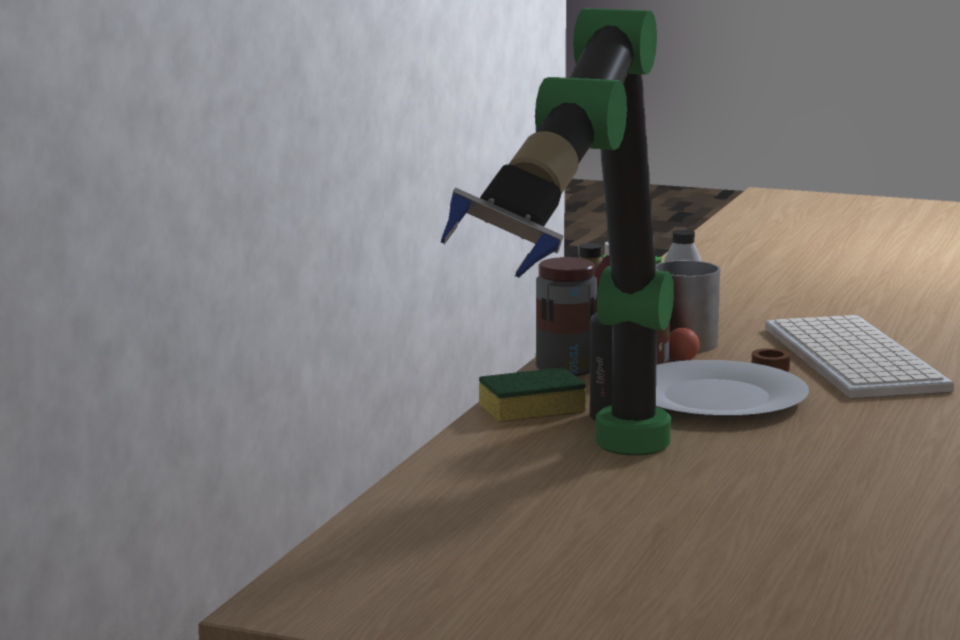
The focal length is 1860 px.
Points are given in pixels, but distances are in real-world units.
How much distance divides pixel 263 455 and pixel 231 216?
0.341 m

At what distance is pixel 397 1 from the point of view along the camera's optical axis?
271.8 centimetres

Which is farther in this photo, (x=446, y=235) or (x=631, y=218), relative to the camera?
(x=631, y=218)

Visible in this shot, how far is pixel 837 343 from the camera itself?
2.338m

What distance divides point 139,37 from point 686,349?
2.494 ft

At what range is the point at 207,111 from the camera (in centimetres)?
223.4

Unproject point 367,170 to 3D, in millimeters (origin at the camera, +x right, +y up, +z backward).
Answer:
(-162, 216, -2677)

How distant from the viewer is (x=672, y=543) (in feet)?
5.762

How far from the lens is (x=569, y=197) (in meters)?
6.772

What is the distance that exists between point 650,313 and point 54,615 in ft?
2.388

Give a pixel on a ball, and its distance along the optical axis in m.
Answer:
[683, 344], 2.297 m

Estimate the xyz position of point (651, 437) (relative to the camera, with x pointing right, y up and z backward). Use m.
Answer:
(0.183, -0.126, -1.986)

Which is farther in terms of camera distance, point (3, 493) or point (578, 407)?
point (578, 407)

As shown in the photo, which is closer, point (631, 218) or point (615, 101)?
point (615, 101)

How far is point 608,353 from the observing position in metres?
2.059

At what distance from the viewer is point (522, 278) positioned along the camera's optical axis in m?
3.340

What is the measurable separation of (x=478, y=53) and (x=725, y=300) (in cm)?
68.8

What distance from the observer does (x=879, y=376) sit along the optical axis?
220.4 cm
